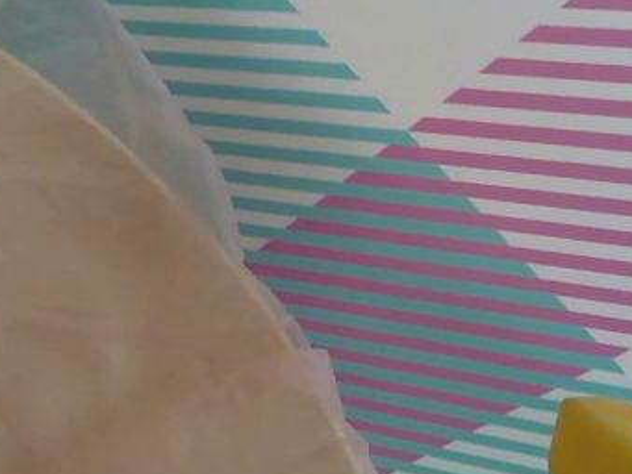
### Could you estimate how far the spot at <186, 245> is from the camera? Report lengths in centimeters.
18.7

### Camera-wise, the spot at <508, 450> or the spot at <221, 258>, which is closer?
spot at <221, 258>

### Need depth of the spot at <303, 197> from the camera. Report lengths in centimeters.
21.9

